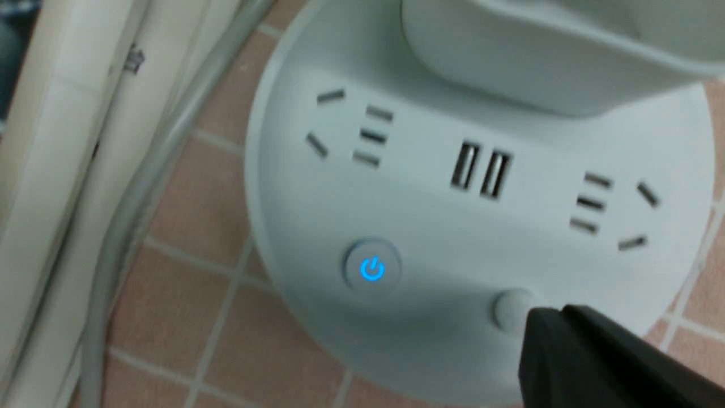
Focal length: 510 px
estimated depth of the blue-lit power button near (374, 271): 14 cm.
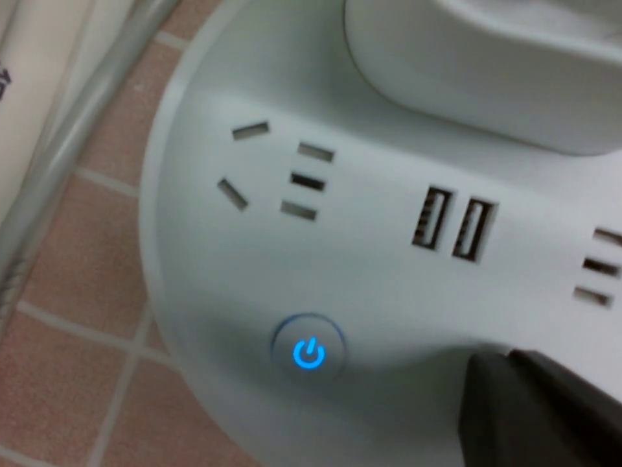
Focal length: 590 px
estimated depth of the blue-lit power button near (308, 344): 12 cm.
